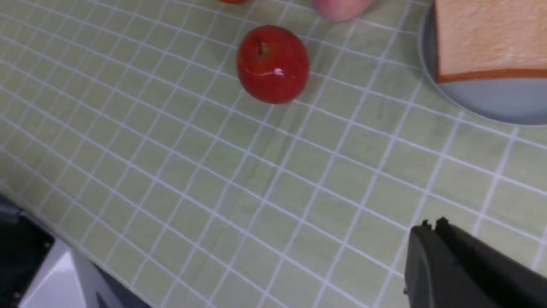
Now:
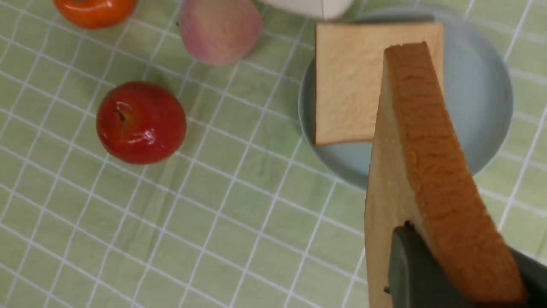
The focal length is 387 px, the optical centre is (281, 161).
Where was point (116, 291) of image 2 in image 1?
[231, 224]
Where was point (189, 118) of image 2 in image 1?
[309, 72]
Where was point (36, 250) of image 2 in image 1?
[161, 187]
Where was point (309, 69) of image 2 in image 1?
[431, 18]
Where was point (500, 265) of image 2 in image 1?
on the gripper
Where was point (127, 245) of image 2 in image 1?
[246, 181]
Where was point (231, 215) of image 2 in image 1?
[348, 154]
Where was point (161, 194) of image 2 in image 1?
[281, 137]
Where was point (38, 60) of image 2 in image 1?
[178, 34]
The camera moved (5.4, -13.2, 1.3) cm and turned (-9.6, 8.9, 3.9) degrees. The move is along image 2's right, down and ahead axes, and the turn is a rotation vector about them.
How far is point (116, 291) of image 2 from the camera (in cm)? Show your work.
In image 1: (231, 224)
Lens distortion: small
With the camera's turn undone = (231, 224) rotated by (9.6, -8.9, -3.9) degrees = (172, 165)
Parallax in y = 165 - 291 = -126 px
Pixels from centre = 165 - 161 = 4 px
Depth = (focal length · move down - pixels from centre · move ahead) / parallax = (387 · (-13.2) - 4 · 1.3) / (-126) = (-5108.4 - 5.2) / (-126) = -5113.6 / (-126) = 40.6 cm
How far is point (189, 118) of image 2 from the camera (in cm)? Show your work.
In image 1: (309, 72)
Lens distortion: small
With the camera's turn undone = (309, 72) rotated by (9.6, -8.9, -3.9) degrees = (240, 0)
Parallax in y = 0 - 118 = -118 px
Pixels from centre = 0 - 161 = -161 px
Depth = (focal length · move down - pixels from centre · move ahead) / parallax = (387 · (-13.2) - (-161) · 1.3) / (-118) = (-5108.4 - (-209.3)) / (-118) = -4899.1 / (-118) = 41.5 cm
